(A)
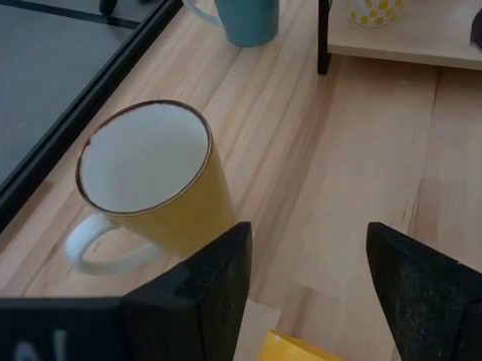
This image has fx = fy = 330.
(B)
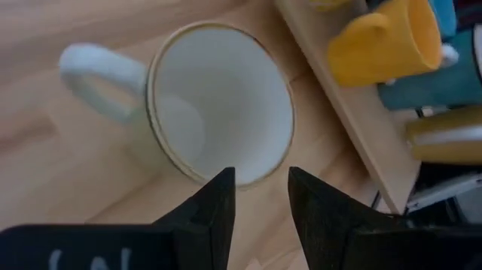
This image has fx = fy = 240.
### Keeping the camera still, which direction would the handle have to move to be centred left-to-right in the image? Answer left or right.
right

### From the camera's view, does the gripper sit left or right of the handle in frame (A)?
right

